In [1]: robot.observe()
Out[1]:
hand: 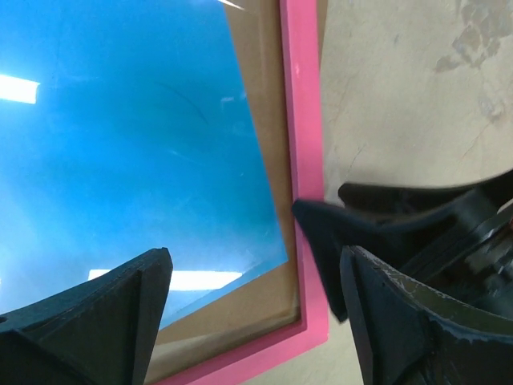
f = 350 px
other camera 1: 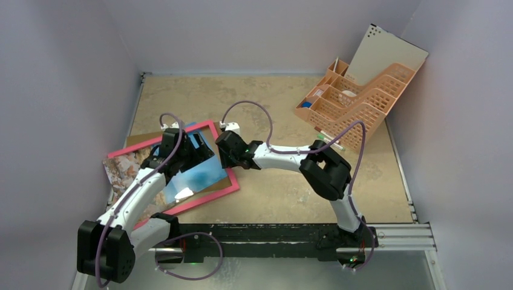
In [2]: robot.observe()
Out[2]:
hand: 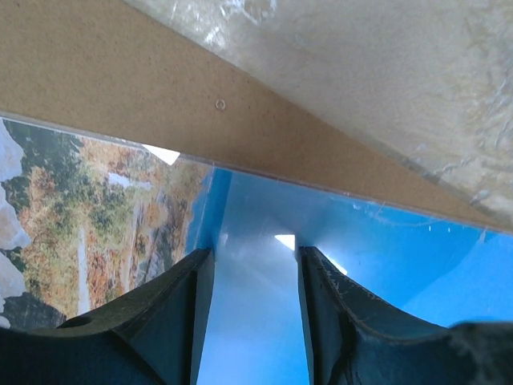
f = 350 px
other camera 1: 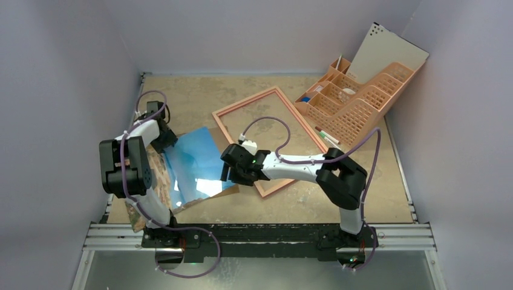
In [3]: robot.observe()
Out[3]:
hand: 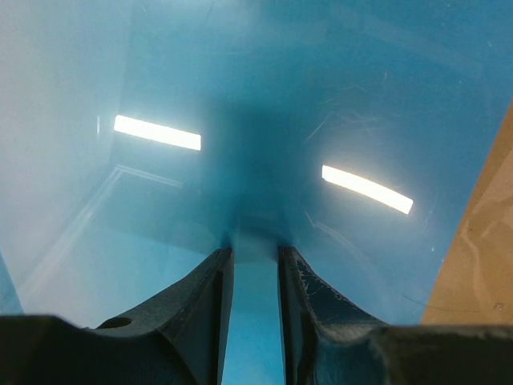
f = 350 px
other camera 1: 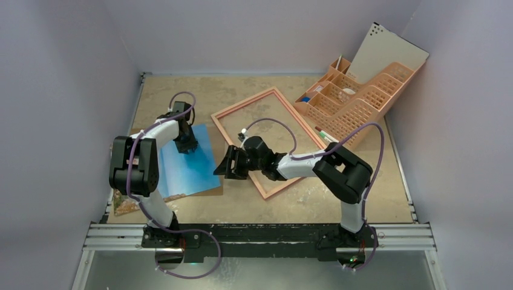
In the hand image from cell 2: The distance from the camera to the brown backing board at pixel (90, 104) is 13.3 centimeters.
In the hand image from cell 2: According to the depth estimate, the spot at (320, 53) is 12.4 centimeters from the camera.
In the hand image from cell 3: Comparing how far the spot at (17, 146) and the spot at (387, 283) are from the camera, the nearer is the spot at (17, 146).
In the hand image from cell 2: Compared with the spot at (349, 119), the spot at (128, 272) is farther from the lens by 2.9 centimeters.
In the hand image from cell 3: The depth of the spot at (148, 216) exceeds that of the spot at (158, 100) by 2.3 centimeters.
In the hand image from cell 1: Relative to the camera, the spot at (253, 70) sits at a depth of 21.8 centimeters.
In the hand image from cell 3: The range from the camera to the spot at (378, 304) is 16.1 centimeters.
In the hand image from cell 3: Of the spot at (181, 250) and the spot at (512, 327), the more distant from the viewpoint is the spot at (181, 250).
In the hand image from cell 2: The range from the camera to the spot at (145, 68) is 12.8 centimeters.
